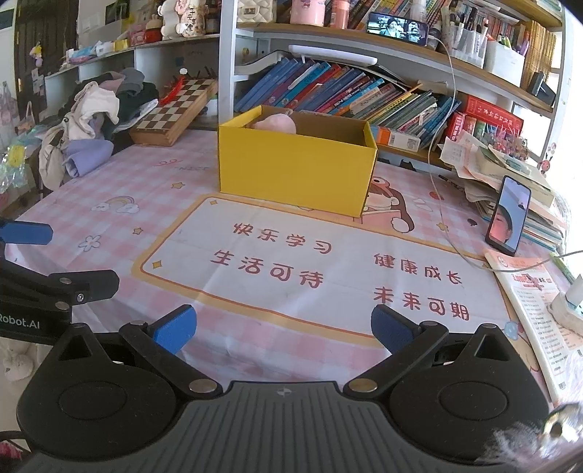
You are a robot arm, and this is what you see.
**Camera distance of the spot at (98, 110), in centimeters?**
51.2

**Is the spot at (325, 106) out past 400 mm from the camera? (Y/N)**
Y

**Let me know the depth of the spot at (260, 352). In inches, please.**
9.1

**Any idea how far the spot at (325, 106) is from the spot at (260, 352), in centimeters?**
68.0

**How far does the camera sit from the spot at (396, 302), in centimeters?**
28.6

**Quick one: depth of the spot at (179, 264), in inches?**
12.1

